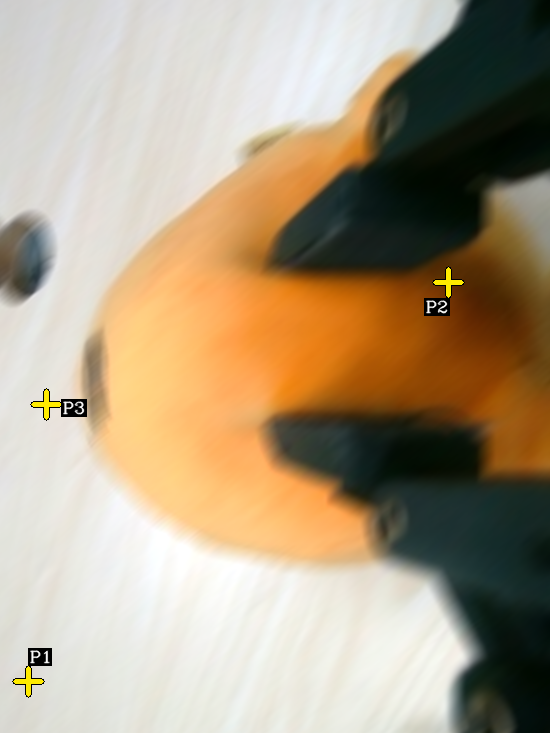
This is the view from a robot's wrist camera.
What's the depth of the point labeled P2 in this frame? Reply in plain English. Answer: Its depth is about 97 mm.
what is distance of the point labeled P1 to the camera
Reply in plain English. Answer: About 308 mm.
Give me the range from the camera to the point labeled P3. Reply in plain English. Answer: I'd say 294 mm.
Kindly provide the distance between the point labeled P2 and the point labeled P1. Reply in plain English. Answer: Close to 360 mm.
